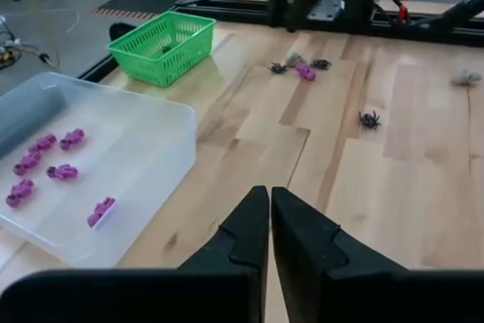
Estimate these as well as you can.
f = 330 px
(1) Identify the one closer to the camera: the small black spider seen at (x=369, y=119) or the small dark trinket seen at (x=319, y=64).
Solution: The small black spider is closer to the camera.
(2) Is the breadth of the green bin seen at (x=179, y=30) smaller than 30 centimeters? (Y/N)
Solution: Y
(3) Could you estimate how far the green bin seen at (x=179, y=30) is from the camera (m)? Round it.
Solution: Close to 0.60 meters.
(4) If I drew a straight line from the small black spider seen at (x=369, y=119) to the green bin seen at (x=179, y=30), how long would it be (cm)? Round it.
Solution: My estimate is 38 centimeters.
